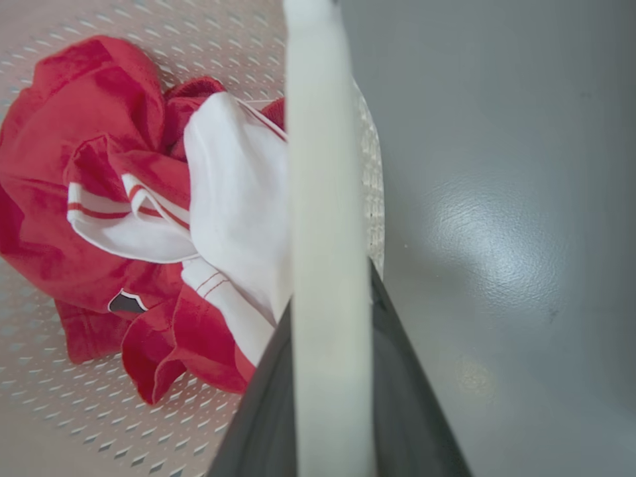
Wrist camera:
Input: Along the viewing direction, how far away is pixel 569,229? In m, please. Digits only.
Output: 0.159
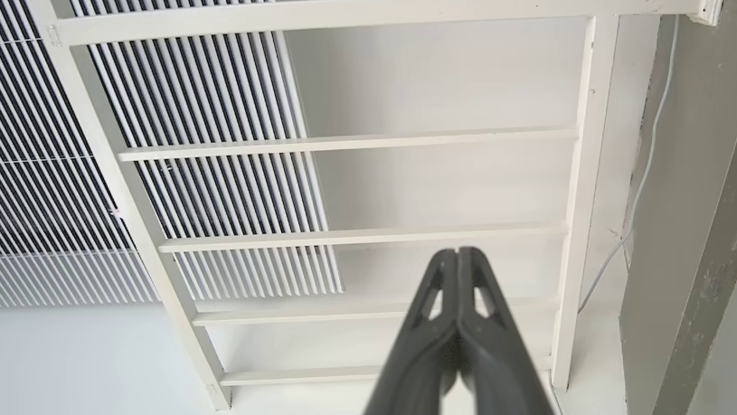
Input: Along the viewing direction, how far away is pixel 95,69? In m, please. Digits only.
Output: 0.839
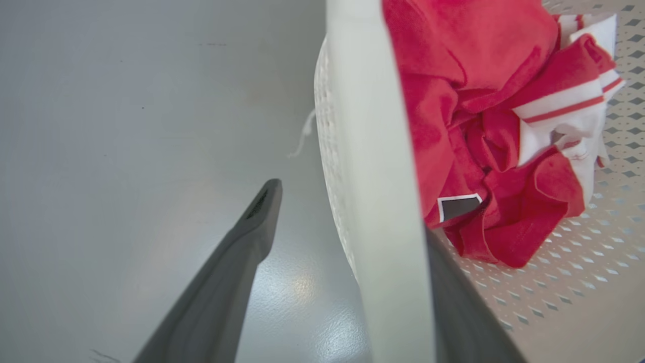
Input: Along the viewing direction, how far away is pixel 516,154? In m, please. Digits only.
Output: 0.153
